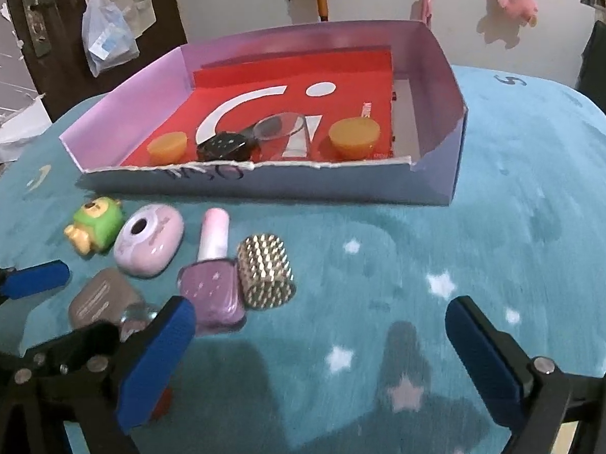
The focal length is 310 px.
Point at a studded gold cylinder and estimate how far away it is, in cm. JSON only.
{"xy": [265, 274], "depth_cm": 14.0}
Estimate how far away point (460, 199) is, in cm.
18.6
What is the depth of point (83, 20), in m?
0.645
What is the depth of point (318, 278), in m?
0.162
